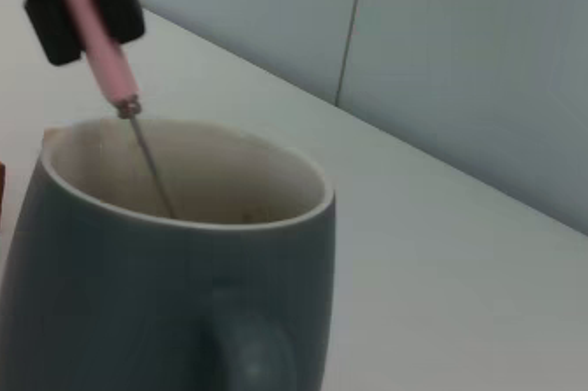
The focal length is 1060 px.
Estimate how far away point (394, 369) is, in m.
0.382
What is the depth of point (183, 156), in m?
0.329
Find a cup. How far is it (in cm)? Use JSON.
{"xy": [162, 316], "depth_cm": 25.6}
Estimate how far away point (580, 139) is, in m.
0.555
